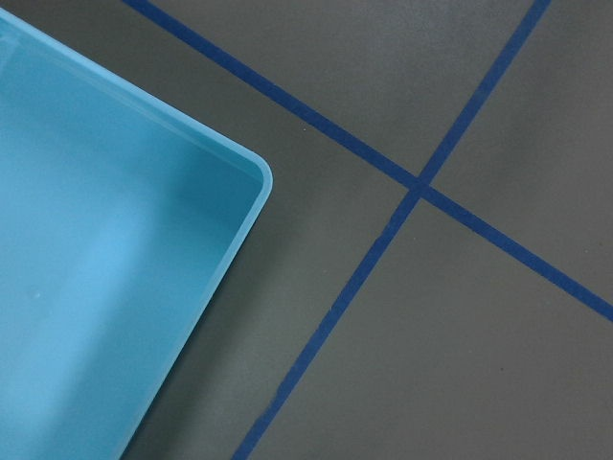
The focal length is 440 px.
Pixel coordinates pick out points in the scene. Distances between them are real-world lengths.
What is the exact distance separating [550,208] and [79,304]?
1.154 ft

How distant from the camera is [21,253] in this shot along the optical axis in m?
0.321

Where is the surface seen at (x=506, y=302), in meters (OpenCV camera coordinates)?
(0.147, 0.055, 0.326)

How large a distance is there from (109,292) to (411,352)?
0.740 feet

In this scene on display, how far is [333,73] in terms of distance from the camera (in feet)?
1.052

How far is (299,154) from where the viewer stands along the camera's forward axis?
322 millimetres

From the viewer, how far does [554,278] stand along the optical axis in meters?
0.326

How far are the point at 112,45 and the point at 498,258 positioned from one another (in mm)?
321

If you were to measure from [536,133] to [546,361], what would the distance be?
16.9cm

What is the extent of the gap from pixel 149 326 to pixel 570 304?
12.20 inches

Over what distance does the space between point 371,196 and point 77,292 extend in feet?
0.740

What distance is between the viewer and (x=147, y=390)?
32.3cm

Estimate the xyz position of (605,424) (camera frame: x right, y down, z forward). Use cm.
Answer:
(22.4, 14.7, 32.9)

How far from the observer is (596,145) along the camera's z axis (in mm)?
322

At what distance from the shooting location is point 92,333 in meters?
0.322

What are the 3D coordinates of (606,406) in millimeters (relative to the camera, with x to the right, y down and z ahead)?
(225, 134, 329)

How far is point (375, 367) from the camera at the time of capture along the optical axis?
0.328 m

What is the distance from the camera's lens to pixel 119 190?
0.320 m
